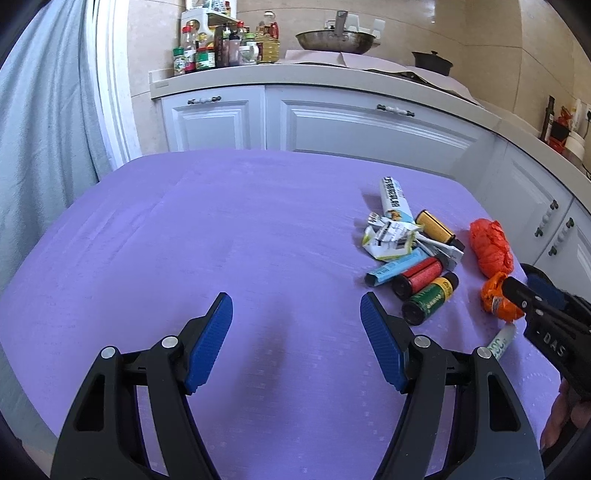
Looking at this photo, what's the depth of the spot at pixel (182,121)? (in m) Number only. 0.652
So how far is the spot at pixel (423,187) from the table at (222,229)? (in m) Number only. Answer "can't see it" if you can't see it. 0.327
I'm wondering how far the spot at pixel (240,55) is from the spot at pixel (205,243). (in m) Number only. 0.747
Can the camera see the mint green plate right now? No.
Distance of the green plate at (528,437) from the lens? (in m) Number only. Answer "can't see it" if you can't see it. can't see it
